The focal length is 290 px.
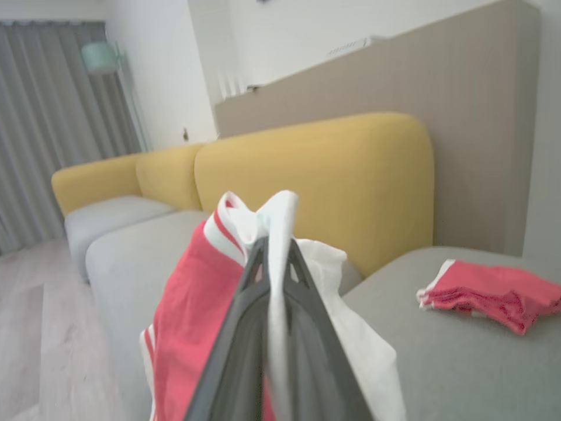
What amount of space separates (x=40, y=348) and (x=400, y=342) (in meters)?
1.39

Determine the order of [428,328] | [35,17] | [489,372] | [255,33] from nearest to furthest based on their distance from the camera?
[489,372] < [428,328] < [255,33] < [35,17]

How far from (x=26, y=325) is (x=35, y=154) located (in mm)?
2116

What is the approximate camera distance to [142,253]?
3.020 ft

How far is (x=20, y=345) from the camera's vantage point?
112.2cm

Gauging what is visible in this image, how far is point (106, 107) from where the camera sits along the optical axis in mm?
3013

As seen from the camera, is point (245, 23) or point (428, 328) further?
point (245, 23)

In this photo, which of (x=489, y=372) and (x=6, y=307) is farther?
(x=6, y=307)

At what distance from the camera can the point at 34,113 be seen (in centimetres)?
263.4

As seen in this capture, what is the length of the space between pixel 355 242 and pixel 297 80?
0.77m

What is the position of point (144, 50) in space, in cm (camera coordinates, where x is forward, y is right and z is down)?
(232.2, -111.2, -130.5)

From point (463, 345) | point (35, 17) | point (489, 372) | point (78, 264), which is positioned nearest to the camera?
point (489, 372)

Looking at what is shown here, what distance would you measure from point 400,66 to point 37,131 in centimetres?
325.1

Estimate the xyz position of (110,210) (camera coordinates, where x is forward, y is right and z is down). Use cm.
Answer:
(179.5, -109.2, -0.2)

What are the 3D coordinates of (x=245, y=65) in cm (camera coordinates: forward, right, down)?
(182.2, -21.9, -91.4)

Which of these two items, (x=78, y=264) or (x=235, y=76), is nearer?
(x=78, y=264)

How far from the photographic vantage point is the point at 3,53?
244.4cm

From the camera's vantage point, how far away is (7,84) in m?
2.48

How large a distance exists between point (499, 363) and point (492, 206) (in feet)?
1.97

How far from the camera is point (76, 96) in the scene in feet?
9.31

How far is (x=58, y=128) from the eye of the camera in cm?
276.1

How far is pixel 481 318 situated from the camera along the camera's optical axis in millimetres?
401

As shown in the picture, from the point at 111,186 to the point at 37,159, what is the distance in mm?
1043
